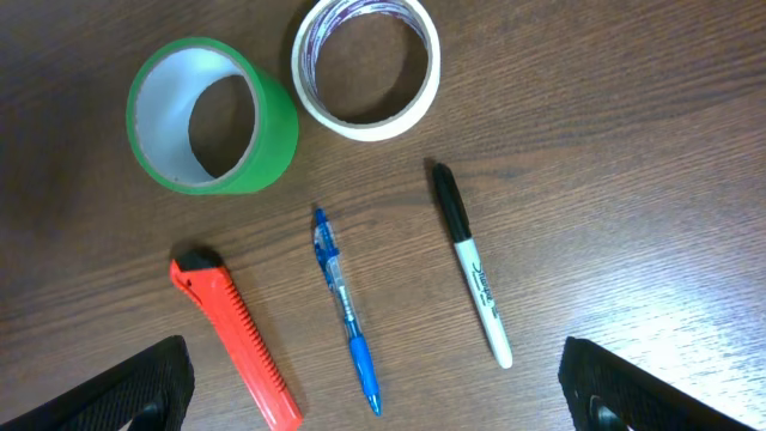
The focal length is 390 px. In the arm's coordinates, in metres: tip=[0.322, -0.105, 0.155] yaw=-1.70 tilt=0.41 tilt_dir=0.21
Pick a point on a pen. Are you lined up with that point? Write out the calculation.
Pen: at (448, 195)
Spot straight below the gripper: (416, 257)
Error right in the picture ≈ 0.021 m
Error up in the picture ≈ 0.041 m
Picture right, in the arm's axes = (cos(yaw), sin(yaw)) = (cos(-1.70), sin(-1.70)) = (-0.129, -0.992)
Picture up, in the arm's axes = (-sin(yaw), cos(yaw)) = (0.992, -0.129)
Move = error right * picture right + error up * picture up = 0.021 * (-0.129, -0.992) + 0.041 * (0.992, -0.129) = (0.038, -0.026) m
Target = tip + move = (0.322, -0.105) + (0.038, -0.026) = (0.360, -0.131) m
Length of the move = sqrt(0.038^2 + (-0.026)^2) = 0.046 m
Lined up (within 0.02 m)? 0.046 >= 0.02, so no
